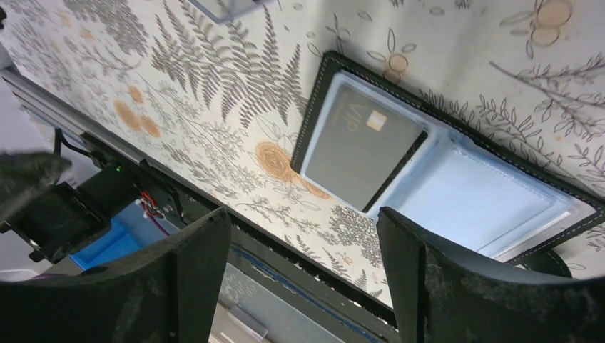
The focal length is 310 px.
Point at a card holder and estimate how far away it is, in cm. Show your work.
Position in the image: (484, 198)
Edges: (307, 109), (551, 246)
Span in the image = sqrt((551 - 307)**2 + (246 - 109)**2) = 280 px
True span ~ 15.8 cm
Distance from the camera = focal length * true span / span in the image = 310 * 15.8 / 280 = 17.5 cm
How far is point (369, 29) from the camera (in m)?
0.150
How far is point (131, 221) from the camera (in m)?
0.657
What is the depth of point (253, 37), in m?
0.191
